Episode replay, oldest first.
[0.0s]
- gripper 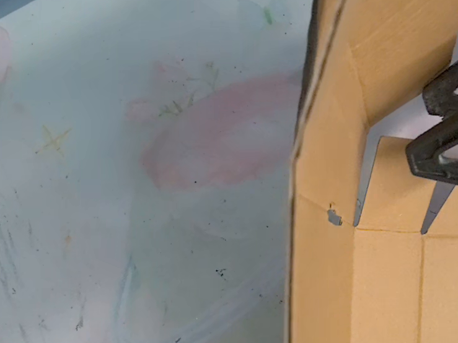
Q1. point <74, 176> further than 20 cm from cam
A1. yes

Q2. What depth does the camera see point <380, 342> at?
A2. roughly 25 cm

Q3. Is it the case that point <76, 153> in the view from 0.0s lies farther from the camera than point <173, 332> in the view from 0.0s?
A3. yes

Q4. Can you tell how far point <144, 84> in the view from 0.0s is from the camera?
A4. roughly 37 cm

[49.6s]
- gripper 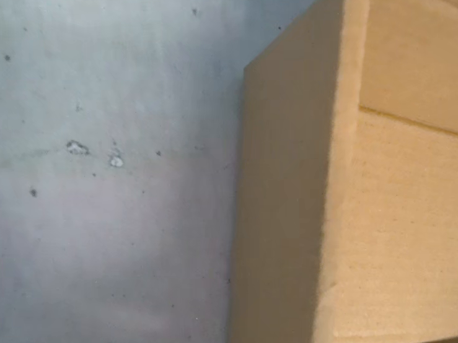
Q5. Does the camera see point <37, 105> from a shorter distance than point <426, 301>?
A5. yes

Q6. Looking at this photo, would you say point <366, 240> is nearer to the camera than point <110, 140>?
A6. no

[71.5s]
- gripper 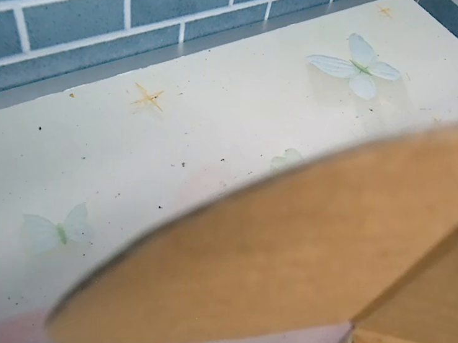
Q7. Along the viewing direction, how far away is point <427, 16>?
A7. roughly 62 cm

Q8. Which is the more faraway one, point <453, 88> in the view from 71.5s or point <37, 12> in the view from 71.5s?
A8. point <453, 88> in the view from 71.5s

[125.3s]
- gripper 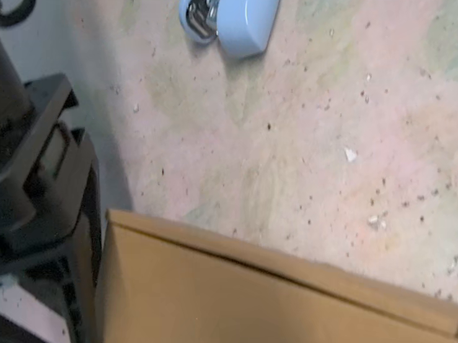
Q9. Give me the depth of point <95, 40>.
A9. roughly 30 cm

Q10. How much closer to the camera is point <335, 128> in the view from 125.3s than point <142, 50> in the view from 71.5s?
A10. 28 cm

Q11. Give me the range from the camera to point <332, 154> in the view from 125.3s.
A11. roughly 19 cm

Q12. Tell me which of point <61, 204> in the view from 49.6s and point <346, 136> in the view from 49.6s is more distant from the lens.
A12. point <61, 204> in the view from 49.6s

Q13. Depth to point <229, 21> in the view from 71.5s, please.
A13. roughly 52 cm

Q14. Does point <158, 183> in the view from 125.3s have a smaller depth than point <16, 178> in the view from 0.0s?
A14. yes

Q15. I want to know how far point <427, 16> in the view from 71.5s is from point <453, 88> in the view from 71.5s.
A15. roughly 15 cm

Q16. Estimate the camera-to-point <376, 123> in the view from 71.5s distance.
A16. roughly 45 cm

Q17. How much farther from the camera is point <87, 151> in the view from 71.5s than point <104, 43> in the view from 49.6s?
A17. 23 cm

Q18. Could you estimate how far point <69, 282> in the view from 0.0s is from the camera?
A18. roughly 31 cm

